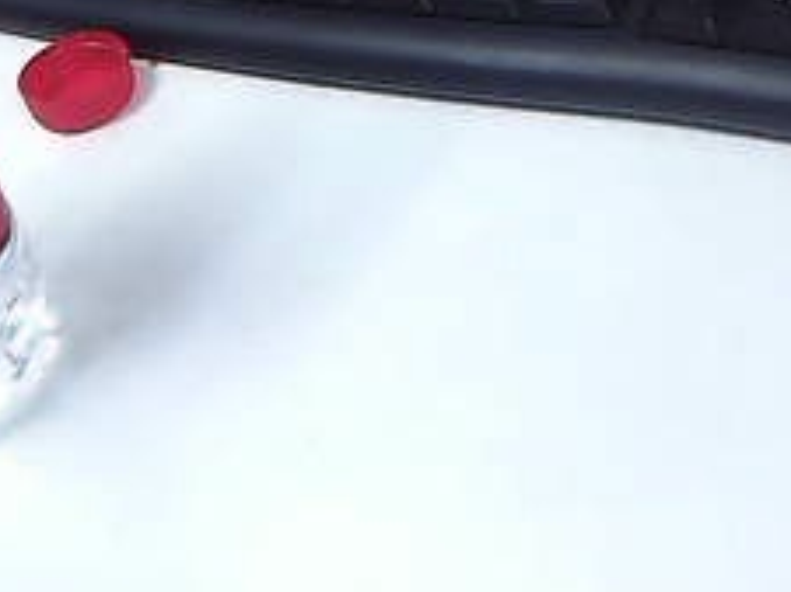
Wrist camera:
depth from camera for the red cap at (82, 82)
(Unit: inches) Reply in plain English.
The camera sees the red cap at (82, 82) at a depth of 17.5 inches.
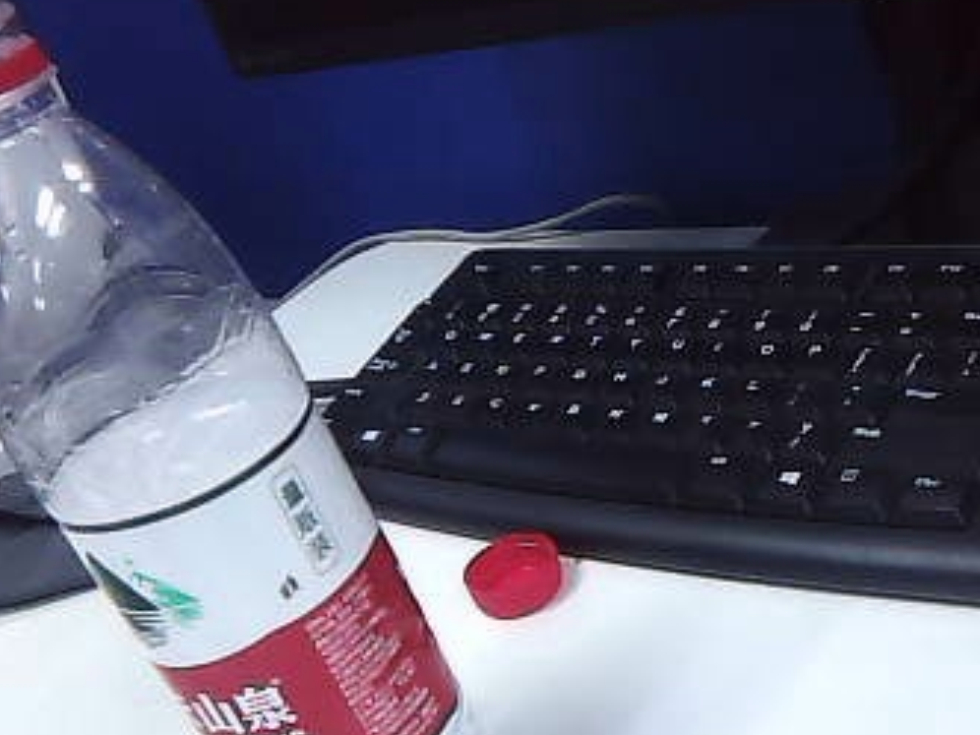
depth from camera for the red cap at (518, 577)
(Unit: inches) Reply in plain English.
The camera sees the red cap at (518, 577) at a depth of 17.5 inches.
